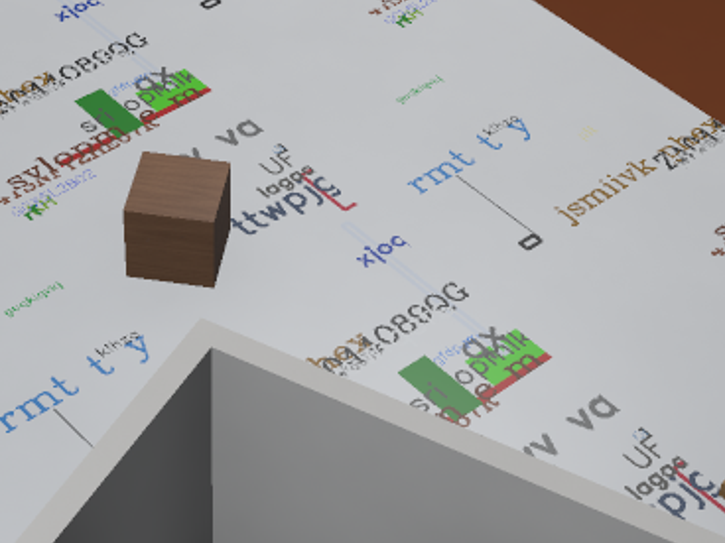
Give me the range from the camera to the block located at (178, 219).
approximately 80.0 cm

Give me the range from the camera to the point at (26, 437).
approximately 75.9 cm

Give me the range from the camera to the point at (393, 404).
approximately 62.3 cm

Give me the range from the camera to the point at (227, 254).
approximately 84.2 cm

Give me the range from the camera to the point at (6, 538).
approximately 72.3 cm

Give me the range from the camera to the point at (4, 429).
approximately 76.2 cm

